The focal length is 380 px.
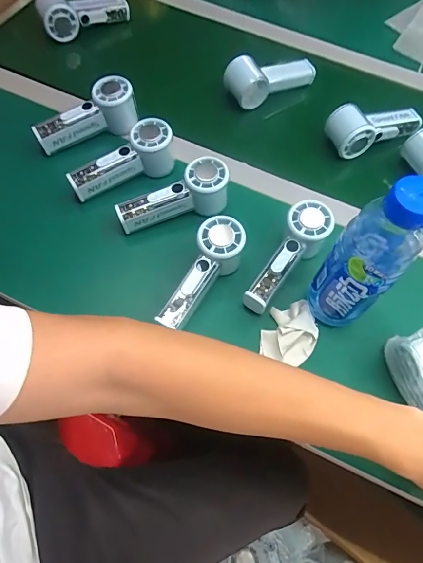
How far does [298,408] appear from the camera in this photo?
262 millimetres

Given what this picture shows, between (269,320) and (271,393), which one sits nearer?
(271,393)

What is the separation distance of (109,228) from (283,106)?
389 mm

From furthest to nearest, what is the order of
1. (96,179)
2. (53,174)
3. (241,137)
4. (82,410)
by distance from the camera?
1. (241,137)
2. (53,174)
3. (96,179)
4. (82,410)

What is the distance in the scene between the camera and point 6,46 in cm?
74.0

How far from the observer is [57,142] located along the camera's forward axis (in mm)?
559

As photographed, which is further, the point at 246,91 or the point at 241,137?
the point at 241,137

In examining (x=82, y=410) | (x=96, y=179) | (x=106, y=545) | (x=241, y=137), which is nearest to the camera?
(x=82, y=410)

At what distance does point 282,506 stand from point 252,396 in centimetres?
35.9

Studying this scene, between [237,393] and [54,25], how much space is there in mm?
718

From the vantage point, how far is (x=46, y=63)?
0.75 meters

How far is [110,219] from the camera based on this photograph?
0.52 m

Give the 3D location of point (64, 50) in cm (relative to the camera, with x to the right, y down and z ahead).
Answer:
(-26.9, -42.2, 72.1)

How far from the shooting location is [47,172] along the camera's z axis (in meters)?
0.58

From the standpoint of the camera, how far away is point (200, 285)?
0.45m

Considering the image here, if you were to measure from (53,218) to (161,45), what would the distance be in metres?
0.41

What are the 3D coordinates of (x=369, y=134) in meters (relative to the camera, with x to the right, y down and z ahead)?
(0.232, -0.215, 0.563)

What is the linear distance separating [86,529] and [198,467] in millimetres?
166

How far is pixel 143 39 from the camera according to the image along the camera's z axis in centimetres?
74.3

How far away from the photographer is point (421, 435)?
288mm

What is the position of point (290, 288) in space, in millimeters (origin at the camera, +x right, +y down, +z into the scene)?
(103, 10, 489)

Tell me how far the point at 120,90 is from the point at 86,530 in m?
0.58

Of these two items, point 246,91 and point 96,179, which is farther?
point 246,91
